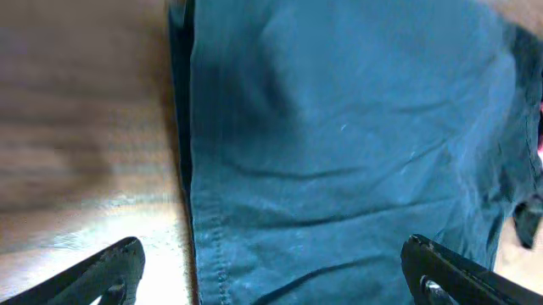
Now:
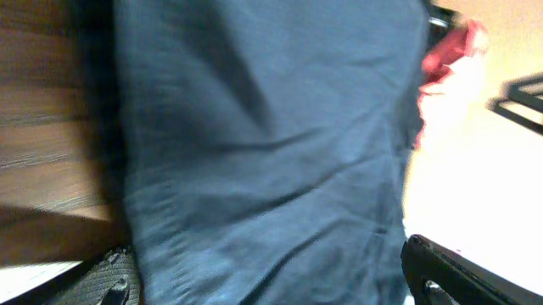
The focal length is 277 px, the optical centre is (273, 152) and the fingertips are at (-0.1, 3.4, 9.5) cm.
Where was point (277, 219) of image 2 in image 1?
[305, 237]
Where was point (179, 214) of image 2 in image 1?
[222, 214]
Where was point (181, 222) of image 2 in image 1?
[222, 219]
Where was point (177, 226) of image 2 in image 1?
[219, 221]
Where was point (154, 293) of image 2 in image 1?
[199, 263]
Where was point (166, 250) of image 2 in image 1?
[211, 235]
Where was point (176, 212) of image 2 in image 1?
[220, 211]
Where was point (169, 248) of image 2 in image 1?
[213, 234]
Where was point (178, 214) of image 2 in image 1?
[221, 213]
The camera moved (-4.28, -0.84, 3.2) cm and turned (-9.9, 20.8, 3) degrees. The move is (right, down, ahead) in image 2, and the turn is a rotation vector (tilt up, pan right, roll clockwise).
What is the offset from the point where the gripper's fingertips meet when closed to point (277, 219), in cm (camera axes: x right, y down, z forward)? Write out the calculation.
Same point in image 1: (305, 237)
Lens distortion: small
Without the rotation = (305, 237) rotated by (9.9, -20.8, -3) degrees = (207, 189)
Disparity in x = 207 - 277 = -70 px
Pixels from centre = 207 - 273 = -66 px
Depth = (focal length * move right - pixels from centre * move ahead) / disparity = (277 * (-4.28) - (-66) * 3.2) / (-70) = (-1185.56 - (-211.2)) / (-70) = -974.36 / (-70) = 13.9 cm
Right of the camera = (x - centre x) * depth / focal length = (277 - 273) * 13.9 / 277 = 0.2 cm
Down from the camera = (y - centre y) * depth / focal length = (219 - 152) * 13.9 / 277 = 3.4 cm
Offset = (right, down, depth) - fingertips = (0.2, 3.4, 13.9) - (-0.1, 3.4, 9.5) = (0.3, 0.0, 4.4) cm
Between the fingers? no
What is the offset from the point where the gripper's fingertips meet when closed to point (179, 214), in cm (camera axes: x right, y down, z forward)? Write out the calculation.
Same point in image 1: (222, 214)
Lens distortion: small
Without the rotation = (222, 214) rotated by (9.9, -20.8, -3) degrees = (111, 176)
Disparity in x = 111 - 179 = -68 px
Pixels from centre = 111 - 273 = -162 px
Depth = (focal length * move right - pixels from centre * move ahead) / disparity = (277 * (-4.28) - (-162) * 3.2) / (-68) = (-1185.56 - (-518.4)) / (-68) = -667.16 / (-68) = 9.8 cm
Right of the camera = (x - centre x) * depth / focal length = (179 - 273) * 9.8 / 277 = -3.3 cm
Down from the camera = (y - centre y) * depth / focal length = (214 - 152) * 9.8 / 277 = 2.2 cm
Offset = (right, down, depth) - fingertips = (-3.3, 2.2, 9.8) - (-0.1, 3.4, 9.5) = (-3.2, -1.2, 0.3) cm
Between the fingers? maybe
